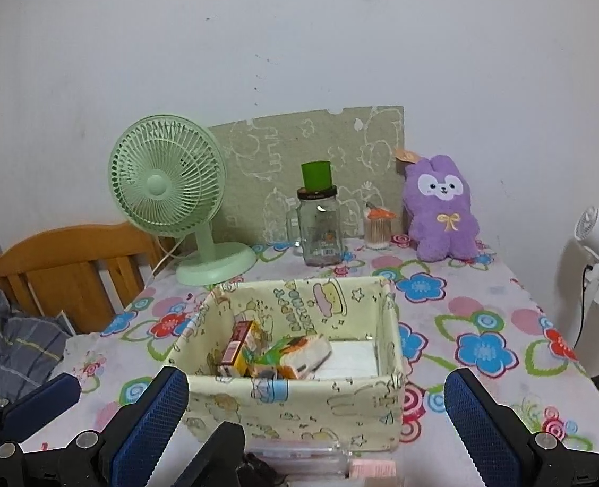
[INFO] distance from the yellow fabric basket near (x=302, y=410) to the purple plush bunny near (x=443, y=213): 45 centimetres
[INFO] the point at (x=69, y=319) camera range: 89 centimetres
[INFO] distance from camera to the point at (x=542, y=109): 55 centimetres
